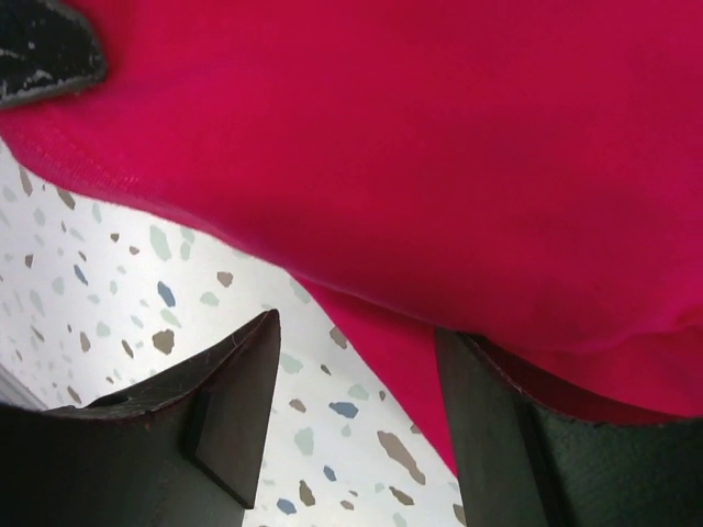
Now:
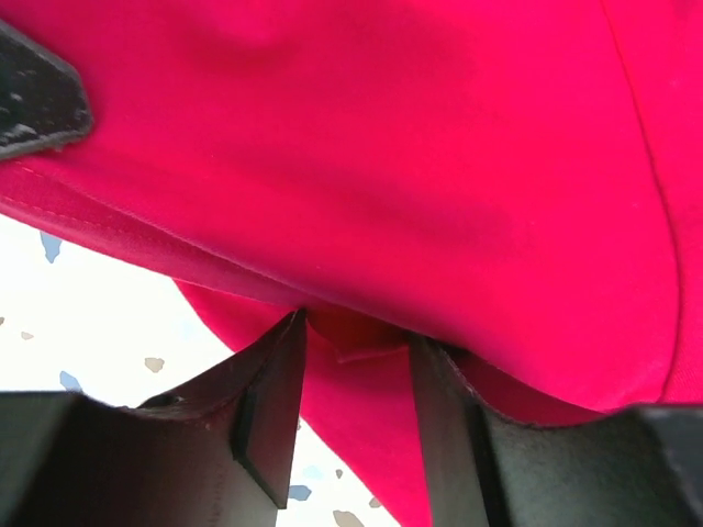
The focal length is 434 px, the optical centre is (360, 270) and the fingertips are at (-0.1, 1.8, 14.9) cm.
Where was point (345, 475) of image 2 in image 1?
[388, 398]
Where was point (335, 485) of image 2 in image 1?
[379, 407]
